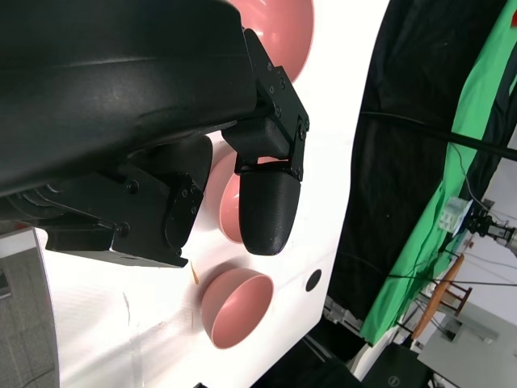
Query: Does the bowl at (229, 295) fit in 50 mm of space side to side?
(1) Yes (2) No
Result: (2)
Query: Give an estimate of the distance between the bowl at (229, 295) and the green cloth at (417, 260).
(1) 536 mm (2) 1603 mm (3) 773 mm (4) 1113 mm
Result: (3)
